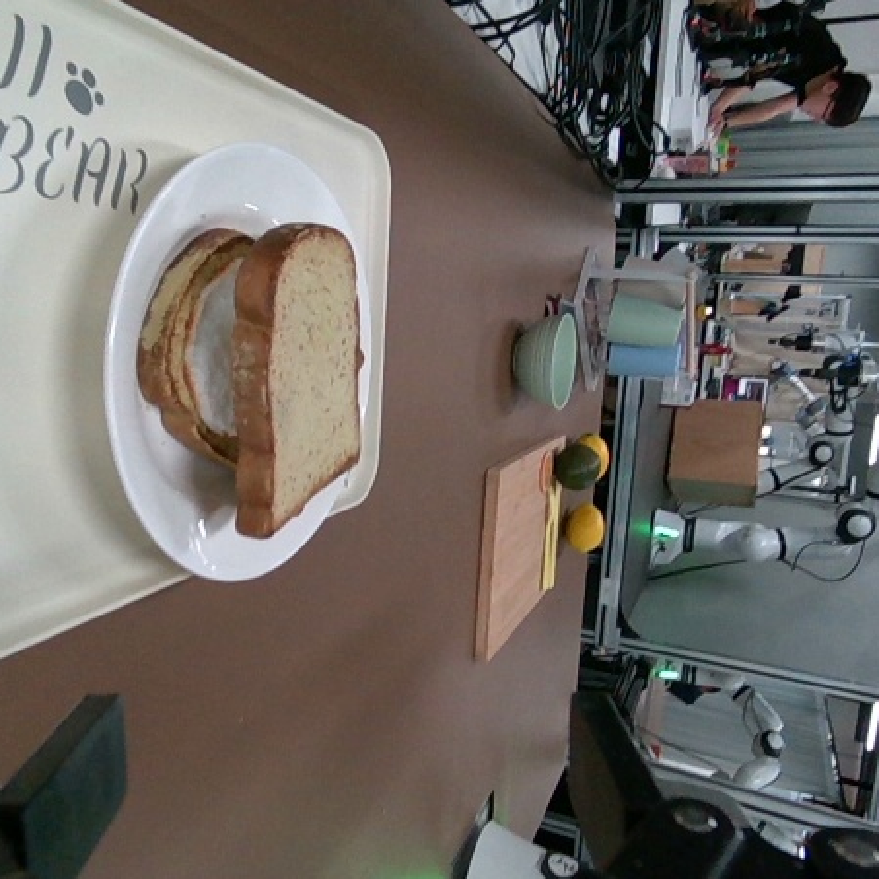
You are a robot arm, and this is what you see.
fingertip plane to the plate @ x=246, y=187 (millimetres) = 255
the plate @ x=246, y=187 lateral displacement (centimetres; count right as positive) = -7.1
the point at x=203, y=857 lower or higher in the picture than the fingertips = lower
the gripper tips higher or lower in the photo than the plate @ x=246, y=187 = lower
